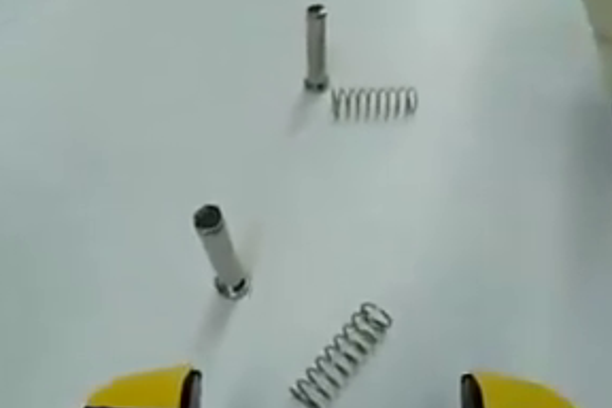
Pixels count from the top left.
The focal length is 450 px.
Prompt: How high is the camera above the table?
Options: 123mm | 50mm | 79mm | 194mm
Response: 194mm

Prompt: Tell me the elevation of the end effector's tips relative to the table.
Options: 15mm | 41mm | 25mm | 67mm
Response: 67mm

